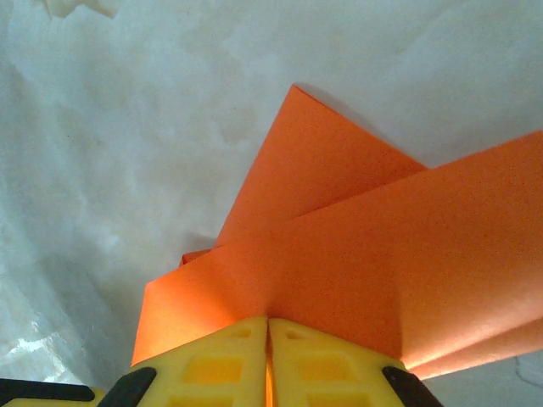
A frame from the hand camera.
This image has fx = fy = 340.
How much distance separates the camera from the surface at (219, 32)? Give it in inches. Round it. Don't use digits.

three inches

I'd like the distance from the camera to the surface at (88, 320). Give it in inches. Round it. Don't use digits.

six inches

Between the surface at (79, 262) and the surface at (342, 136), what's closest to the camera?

the surface at (342, 136)

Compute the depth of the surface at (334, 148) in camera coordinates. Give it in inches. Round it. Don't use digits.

three inches

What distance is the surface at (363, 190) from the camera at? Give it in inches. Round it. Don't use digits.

three inches

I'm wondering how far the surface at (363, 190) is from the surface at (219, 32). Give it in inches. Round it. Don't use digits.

two inches

